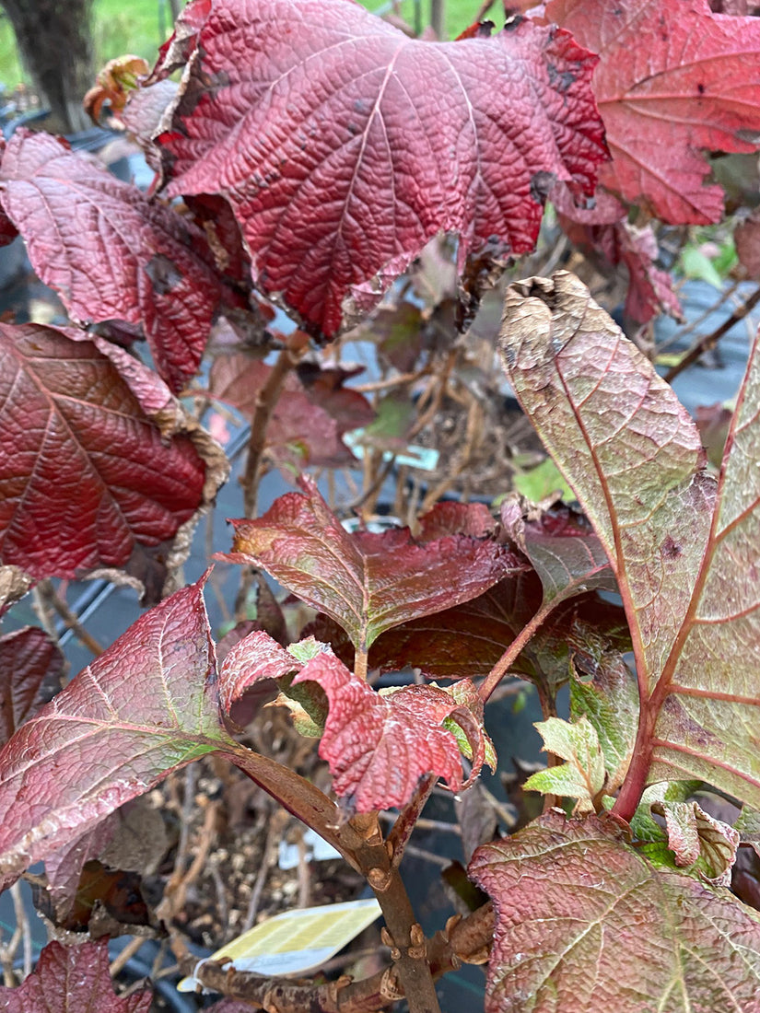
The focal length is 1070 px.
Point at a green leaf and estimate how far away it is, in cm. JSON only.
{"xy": [577, 765], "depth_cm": 30.5}
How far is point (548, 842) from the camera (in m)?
0.287
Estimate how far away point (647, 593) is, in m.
0.295
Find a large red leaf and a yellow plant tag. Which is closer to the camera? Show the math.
Large red leaf: pixel (495, 634), depth ≈ 35.5 cm
Yellow plant tag: pixel (295, 940), depth ≈ 41.2 cm
Comparison: 35.5 < 41.2
Closer: large red leaf
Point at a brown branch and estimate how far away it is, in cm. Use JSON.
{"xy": [260, 447], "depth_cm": 49.5}
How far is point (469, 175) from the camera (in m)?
0.362
